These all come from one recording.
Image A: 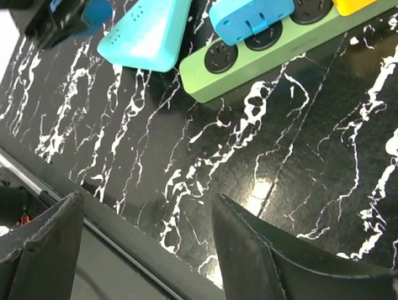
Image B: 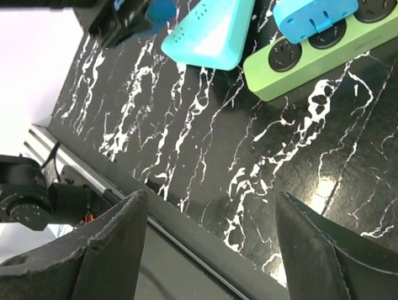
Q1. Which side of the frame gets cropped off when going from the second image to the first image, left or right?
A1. Left.

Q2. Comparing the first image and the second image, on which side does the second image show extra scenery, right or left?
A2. Left.

